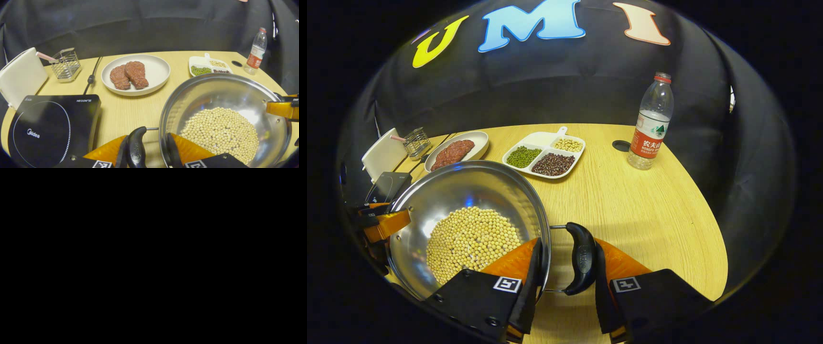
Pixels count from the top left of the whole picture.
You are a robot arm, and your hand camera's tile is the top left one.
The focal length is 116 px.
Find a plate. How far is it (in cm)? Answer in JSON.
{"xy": [157, 72], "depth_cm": 39.5}
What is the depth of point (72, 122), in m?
0.171
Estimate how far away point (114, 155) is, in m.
0.084
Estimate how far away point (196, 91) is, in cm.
22.0
